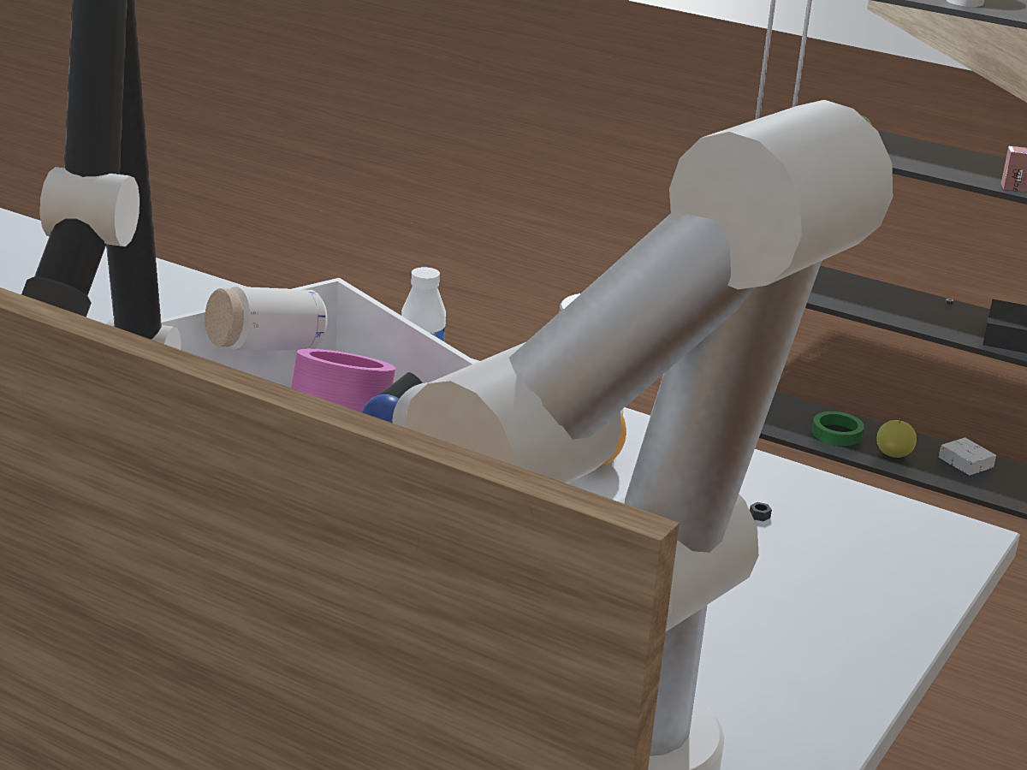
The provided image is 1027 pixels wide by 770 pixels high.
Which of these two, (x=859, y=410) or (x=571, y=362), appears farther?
(x=859, y=410)

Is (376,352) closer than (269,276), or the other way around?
(376,352)

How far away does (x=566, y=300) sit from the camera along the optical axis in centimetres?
186.0

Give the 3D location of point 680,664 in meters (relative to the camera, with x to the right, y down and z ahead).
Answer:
(0.126, 0.210, 1.304)

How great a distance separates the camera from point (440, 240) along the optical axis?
4242mm

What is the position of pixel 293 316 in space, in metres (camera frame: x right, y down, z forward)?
(-0.227, -0.071, 1.801)

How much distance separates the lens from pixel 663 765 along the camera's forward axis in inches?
52.21

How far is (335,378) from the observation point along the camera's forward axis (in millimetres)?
1697

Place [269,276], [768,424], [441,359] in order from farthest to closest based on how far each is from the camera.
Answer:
1. [269,276]
2. [768,424]
3. [441,359]

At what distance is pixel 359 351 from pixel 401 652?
1020 millimetres

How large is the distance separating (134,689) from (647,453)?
1.313ft

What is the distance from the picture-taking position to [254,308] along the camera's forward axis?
177.4 centimetres

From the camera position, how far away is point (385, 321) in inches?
72.72

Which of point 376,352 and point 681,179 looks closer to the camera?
point 681,179

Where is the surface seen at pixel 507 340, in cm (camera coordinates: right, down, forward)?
(-1.2, -9.5, 374.8)

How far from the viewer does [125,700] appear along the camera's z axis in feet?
3.41

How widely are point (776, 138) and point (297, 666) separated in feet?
1.43

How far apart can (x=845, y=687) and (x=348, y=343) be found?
0.70 metres

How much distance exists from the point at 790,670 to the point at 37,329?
31.29 inches

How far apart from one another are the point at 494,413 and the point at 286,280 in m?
2.91

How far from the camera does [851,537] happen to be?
5.642ft

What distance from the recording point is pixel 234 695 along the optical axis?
987 mm

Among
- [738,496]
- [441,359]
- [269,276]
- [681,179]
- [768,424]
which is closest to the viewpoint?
[681,179]
